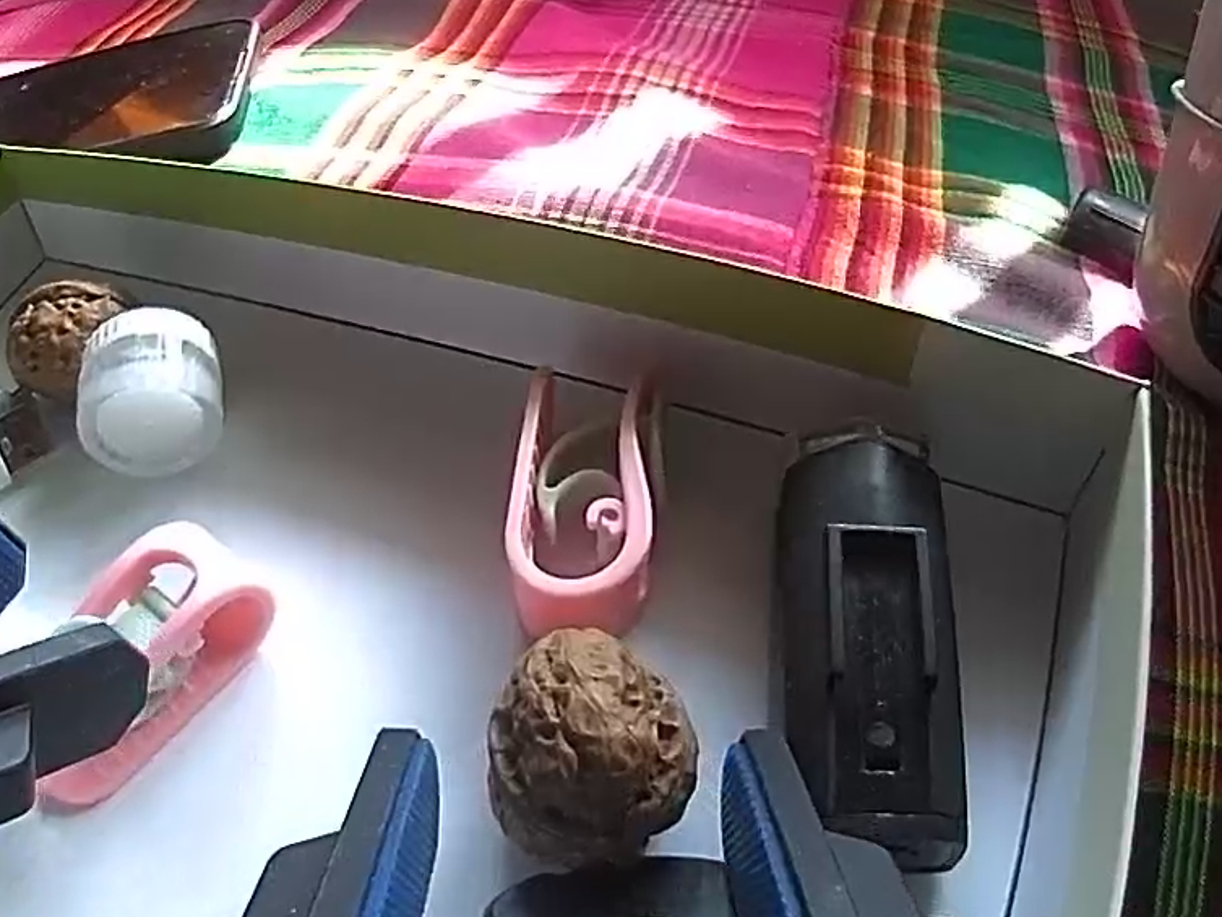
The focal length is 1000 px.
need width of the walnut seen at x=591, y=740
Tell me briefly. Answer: Just about 2.6 cm.
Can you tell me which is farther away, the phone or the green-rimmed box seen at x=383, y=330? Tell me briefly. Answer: My answer is the phone.
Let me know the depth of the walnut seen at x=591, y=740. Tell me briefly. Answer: Depth: 11.4 cm.
